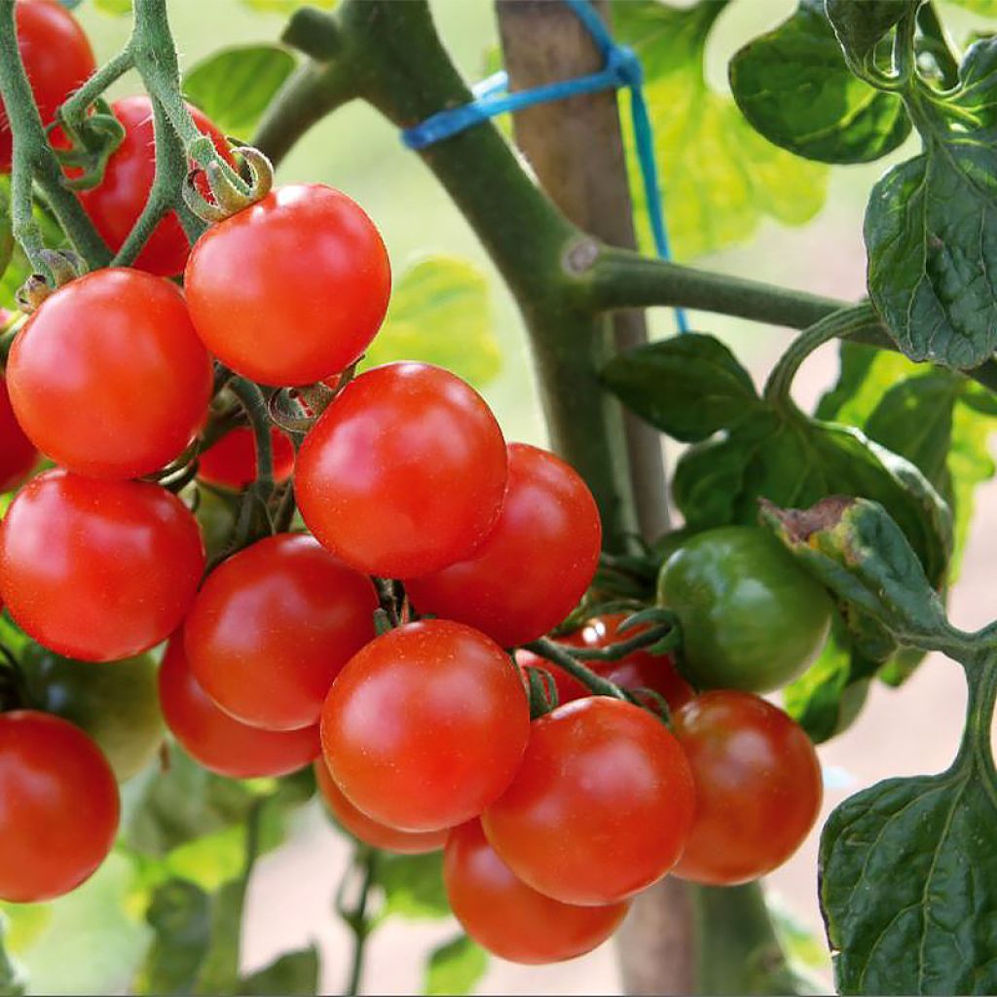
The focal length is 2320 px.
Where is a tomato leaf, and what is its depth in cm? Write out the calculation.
Pixel: (682, 385)
Edge pixels: (603, 371), (757, 401)
Apparent size = √((757 - 603)² + (401 - 371)²) = 157 px
Physical size ≈ 2.7 cm
Depth = focal length × physical size / apparent size = 2320 × 2.7 / 157 = 39.9 cm
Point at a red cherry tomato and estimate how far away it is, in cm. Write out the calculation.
Pixel: (402, 470)
Edge pixels: (338, 554), (467, 385)
Apparent size = √((467 - 338)² + (554 - 385)²) = 213 px
Physical size ≈ 2.7 cm
Depth = focal length × physical size / apparent size = 2320 × 2.7 / 213 = 29.4 cm
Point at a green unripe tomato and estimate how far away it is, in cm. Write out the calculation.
Pixel: (744, 610)
Edge pixels: (686, 542), (797, 674)
Apparent size = √((797 - 686)² + (674 - 542)²) = 172 px
Physical size ≈ 2.7 cm
Depth = focal length × physical size / apparent size = 2320 × 2.7 / 172 = 36.4 cm
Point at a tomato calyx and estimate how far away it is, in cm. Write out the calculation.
Pixel: (224, 180)
Edge pixels: (183, 184), (273, 176)
Apparent size = √((273 - 183)² + (184 - 176)²) = 90 px
Physical size ≈ 1.1 cm
Depth = focal length × physical size / apparent size = 2320 × 1.1 / 90 = 28.4 cm
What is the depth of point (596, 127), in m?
0.428
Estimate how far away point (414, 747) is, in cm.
29.9
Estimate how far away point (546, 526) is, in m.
0.322
